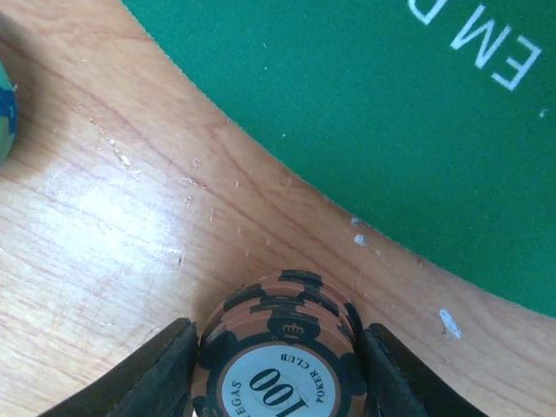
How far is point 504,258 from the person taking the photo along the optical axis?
0.09m

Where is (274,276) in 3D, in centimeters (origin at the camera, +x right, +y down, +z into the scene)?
(-0.1, 1.7, 9.3)

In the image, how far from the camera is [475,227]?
0.09 meters

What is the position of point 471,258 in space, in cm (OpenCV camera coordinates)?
(4.9, 1.3, 9.2)

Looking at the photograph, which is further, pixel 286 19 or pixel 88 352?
pixel 88 352

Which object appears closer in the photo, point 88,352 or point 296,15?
point 296,15

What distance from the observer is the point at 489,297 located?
0.10 metres

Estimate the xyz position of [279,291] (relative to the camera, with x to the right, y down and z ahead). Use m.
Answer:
(0.000, 0.020, 0.086)

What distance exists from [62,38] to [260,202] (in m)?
0.06

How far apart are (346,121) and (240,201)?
3.2 centimetres

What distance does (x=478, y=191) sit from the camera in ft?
0.29

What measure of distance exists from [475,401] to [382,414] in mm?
47

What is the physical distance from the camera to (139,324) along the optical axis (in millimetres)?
100

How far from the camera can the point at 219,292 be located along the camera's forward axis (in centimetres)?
9.8

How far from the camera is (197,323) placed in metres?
0.10

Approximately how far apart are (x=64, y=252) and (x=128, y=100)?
44mm

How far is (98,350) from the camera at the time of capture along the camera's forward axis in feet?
0.34

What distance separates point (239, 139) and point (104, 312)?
0.199 ft

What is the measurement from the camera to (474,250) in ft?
0.30

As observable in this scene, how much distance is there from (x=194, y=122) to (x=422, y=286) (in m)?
0.07
